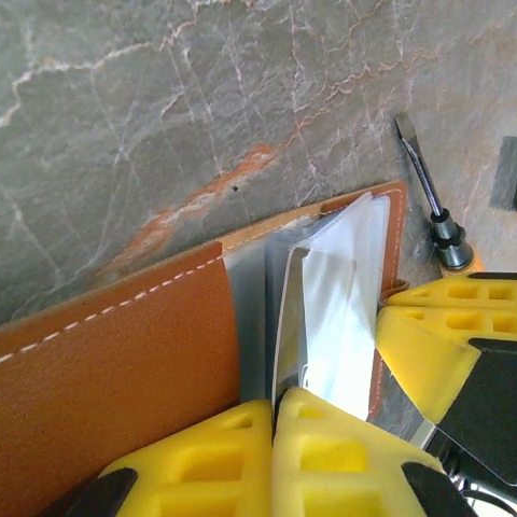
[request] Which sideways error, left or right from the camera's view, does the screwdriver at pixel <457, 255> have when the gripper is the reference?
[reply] right
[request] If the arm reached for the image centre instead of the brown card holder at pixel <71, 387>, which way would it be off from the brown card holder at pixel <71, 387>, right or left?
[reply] right
